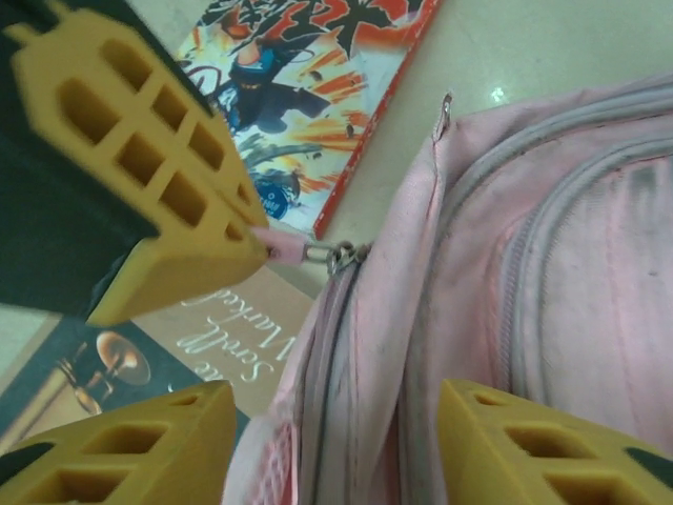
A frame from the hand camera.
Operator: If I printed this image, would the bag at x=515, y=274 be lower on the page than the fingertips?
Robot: no
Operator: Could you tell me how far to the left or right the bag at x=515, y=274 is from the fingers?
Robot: 49 mm to the right
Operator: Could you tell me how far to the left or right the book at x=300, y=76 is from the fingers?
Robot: 24 mm to the left
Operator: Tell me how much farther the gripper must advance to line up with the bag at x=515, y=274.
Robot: 31 mm
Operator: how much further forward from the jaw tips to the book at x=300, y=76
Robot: 210 mm
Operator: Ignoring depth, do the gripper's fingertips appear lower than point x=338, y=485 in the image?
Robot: no
